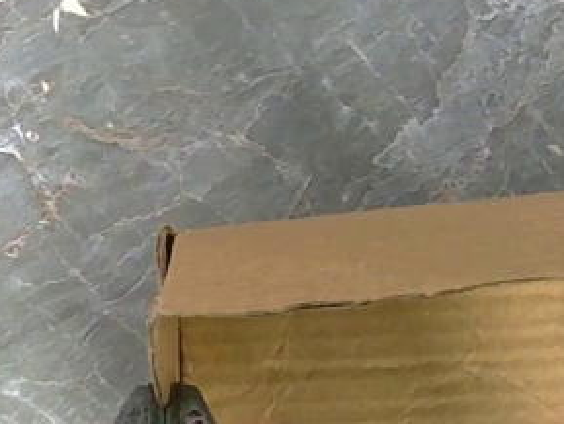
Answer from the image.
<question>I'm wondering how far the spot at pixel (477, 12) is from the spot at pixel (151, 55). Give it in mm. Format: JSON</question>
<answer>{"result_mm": 106}</answer>
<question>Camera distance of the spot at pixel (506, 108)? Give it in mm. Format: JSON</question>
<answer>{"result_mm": 283}</answer>
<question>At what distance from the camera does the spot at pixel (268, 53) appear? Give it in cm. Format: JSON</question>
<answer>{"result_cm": 27.0}</answer>
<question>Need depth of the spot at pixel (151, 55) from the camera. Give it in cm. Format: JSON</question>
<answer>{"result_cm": 26.2}</answer>
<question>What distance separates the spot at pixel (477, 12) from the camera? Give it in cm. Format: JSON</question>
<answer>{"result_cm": 28.7}</answer>
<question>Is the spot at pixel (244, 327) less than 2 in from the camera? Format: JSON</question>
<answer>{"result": false}</answer>
